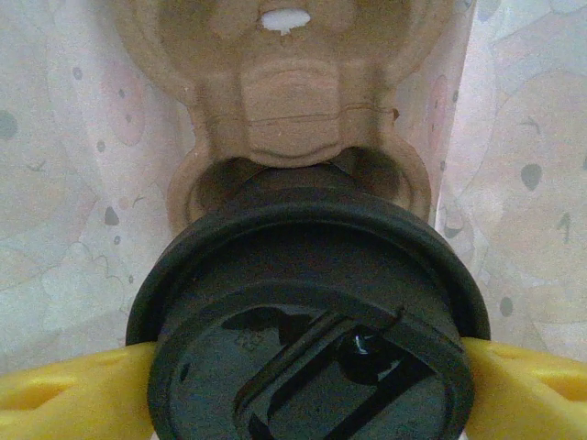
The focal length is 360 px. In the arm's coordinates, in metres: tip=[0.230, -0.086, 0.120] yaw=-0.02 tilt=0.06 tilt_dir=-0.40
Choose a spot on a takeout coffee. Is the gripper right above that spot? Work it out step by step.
Takeout coffee: at (307, 338)
Spot straight below the gripper: (300, 353)
Error right in the image ≈ 0.002 m
Error up in the image ≈ 0.018 m
Image right, in the arm's axes = (cos(yaw), sin(yaw)) = (cos(-0.02), sin(-0.02)) = (1.000, -0.020)
Image up, in the arm's axes = (-sin(yaw), cos(yaw)) = (0.020, 1.000)
Move = error right · image right + error up · image up = 0.002 · (1.000, -0.020) + 0.018 · (0.020, 1.000) = (0.002, 0.018) m
New position = tip + move = (0.230, -0.086) + (0.002, 0.018) = (0.232, -0.068) m
Length of the move = √(0.002² + 0.018²) = 0.018 m
Lined up (within 0.02 m)? 0.018 < 0.02, so yes
